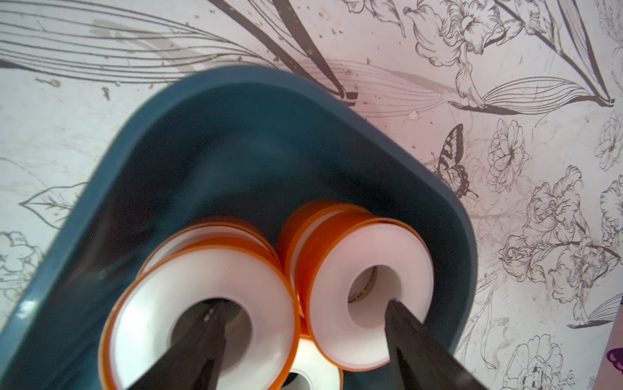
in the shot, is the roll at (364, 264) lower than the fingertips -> No.
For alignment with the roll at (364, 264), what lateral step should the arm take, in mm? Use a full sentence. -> The side offset from the fingertips to the roll at (364, 264) works out to 27 mm right.
